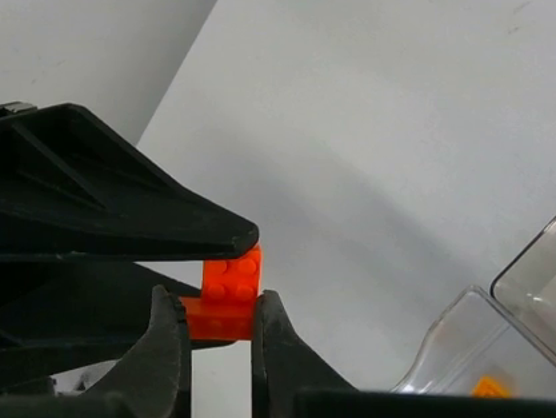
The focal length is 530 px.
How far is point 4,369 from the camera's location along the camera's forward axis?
0.461ft

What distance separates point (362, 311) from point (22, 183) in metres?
0.302

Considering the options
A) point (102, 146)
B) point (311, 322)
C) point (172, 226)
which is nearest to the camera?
point (172, 226)

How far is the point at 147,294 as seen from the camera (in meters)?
0.164

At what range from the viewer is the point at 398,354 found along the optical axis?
37.6cm

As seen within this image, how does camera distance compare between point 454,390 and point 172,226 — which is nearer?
point 172,226

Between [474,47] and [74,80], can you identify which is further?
[74,80]

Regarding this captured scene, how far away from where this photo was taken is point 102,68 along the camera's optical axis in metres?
0.675

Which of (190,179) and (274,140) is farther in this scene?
(190,179)

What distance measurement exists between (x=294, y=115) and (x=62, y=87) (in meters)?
0.345

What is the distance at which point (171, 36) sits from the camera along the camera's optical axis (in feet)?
2.287

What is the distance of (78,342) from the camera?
142 millimetres

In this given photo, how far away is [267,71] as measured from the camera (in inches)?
21.18

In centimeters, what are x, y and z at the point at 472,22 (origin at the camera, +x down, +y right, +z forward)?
(-13.6, 14.1, 39.7)

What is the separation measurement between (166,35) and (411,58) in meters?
0.385

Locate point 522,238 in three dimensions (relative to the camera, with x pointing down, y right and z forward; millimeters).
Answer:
(18, 151, 340)

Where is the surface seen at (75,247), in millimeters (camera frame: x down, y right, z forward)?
(10, -52, 131)

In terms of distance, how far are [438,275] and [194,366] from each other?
308 millimetres

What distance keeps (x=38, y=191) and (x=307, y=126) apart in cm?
35.9

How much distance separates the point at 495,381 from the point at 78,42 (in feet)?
1.915

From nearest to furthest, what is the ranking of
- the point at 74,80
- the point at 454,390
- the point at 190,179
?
the point at 454,390, the point at 190,179, the point at 74,80

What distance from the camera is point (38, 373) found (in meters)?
0.145

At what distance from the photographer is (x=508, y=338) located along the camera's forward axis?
0.331 meters
